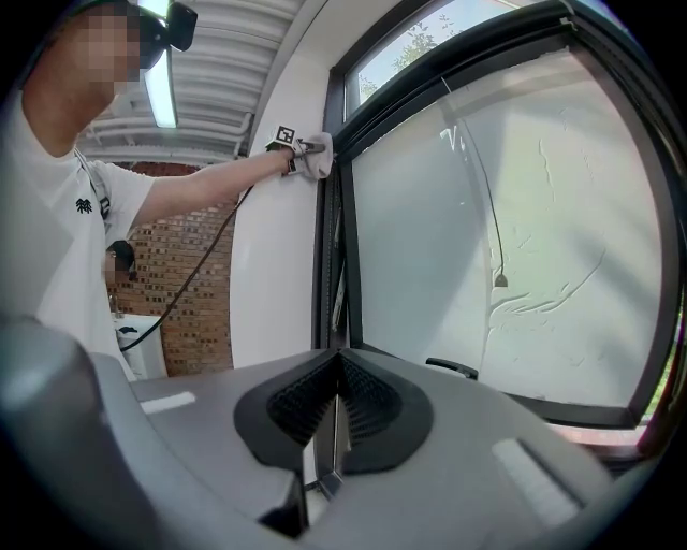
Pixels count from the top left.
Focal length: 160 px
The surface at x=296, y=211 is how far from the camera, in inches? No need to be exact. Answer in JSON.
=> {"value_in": 21}
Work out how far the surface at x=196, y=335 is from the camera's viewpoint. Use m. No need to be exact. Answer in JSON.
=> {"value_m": 1.23}
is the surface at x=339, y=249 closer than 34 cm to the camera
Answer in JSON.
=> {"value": false}
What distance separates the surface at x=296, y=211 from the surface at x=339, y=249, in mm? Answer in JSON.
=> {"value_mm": 202}
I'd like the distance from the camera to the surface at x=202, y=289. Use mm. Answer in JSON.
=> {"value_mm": 1305}
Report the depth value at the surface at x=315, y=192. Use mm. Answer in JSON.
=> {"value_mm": 577}
